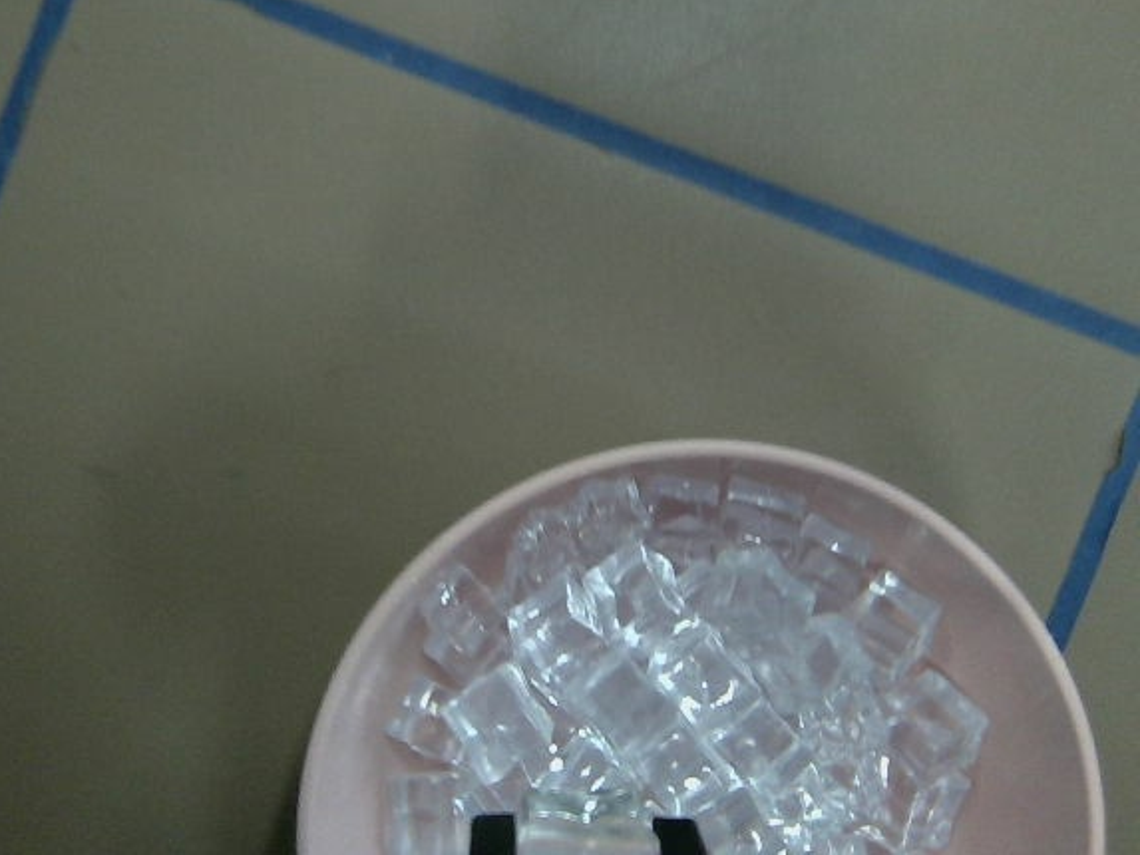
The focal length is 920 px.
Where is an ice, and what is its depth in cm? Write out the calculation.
Pixel: (500, 726)
Opposite edges: (471, 685), (534, 779)
Apparent size = sqrt((534 - 471)**2 + (779 - 685)**2) = 113 px
True size ~ 3.3 cm
Distance = focal length * true size / apparent size = 920 * 3.3 / 113 = 26.9 cm
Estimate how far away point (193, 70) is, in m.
0.319
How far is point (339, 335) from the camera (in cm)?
32.2
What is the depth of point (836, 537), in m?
0.270
